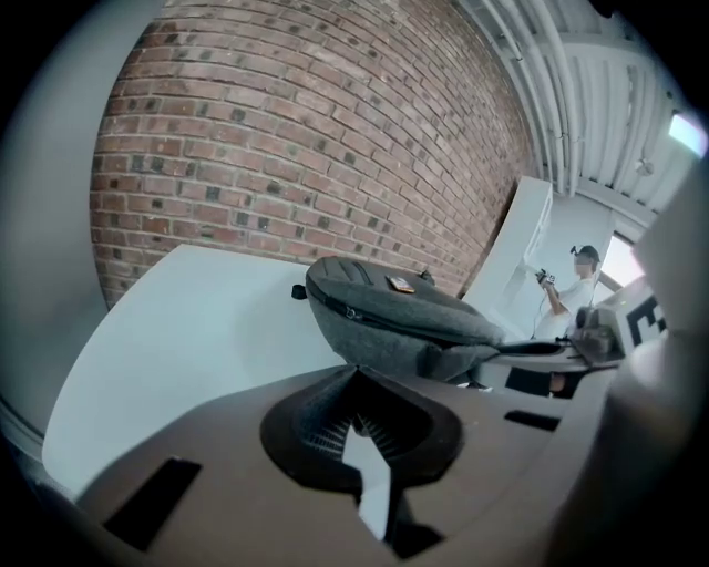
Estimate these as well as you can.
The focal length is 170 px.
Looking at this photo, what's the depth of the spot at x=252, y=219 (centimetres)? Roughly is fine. 46 centimetres.
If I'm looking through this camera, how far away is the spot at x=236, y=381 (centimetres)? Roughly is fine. 18 centimetres.
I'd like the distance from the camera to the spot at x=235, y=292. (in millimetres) 334 millimetres.
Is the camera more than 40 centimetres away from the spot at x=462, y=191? Yes.
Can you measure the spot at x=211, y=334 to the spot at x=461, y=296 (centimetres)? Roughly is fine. 174 centimetres.
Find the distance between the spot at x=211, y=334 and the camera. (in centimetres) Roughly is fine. 22 centimetres.
